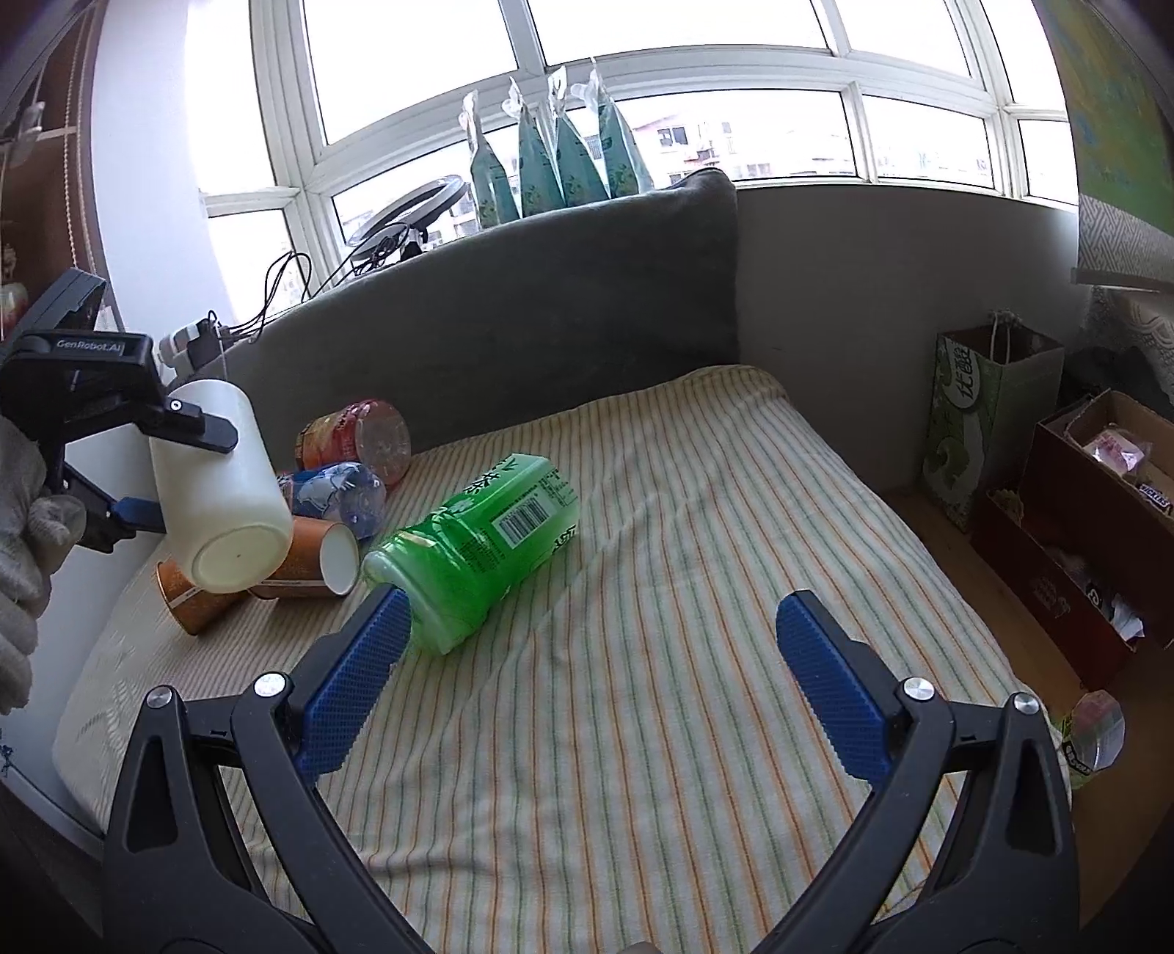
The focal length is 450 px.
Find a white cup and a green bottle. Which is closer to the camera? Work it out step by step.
White cup: at (226, 514), depth ≈ 14.7 cm
Green bottle: at (491, 534), depth ≈ 21.7 cm
Depths: 14.7 < 21.7
Closer: white cup
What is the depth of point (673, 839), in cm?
11.3
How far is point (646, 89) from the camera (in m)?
0.842
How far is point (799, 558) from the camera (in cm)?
20.6
